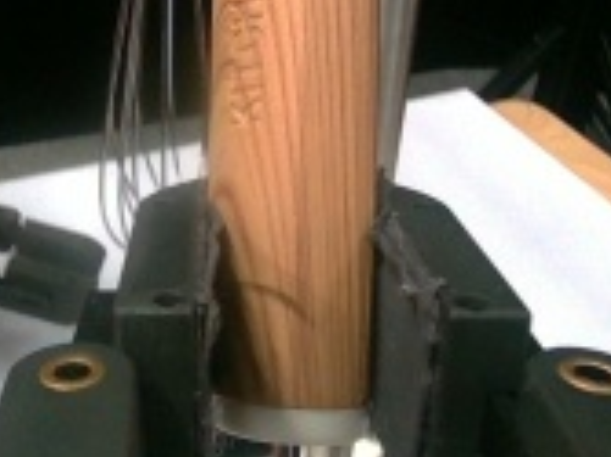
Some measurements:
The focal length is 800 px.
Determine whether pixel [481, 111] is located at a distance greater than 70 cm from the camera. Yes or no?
No.
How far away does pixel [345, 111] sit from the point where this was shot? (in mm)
~97 mm.
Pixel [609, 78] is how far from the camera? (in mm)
~1480 mm.
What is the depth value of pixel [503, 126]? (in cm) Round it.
~57 cm.
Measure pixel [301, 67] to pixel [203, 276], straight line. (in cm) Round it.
~3 cm.
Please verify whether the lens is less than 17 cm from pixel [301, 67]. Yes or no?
Yes.
